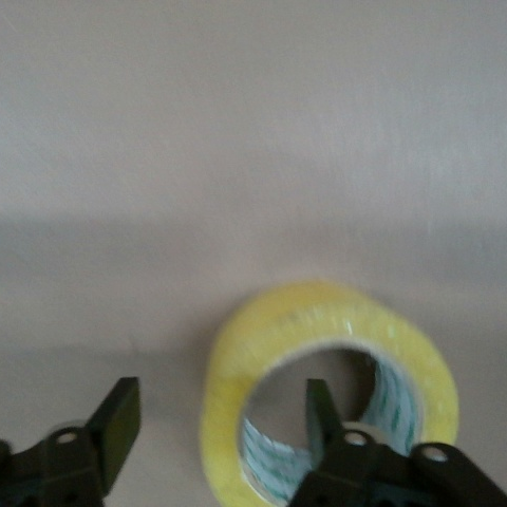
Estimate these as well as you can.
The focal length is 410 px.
Say how far the tool tip is from the tape at (x=294, y=321). 4.7cm
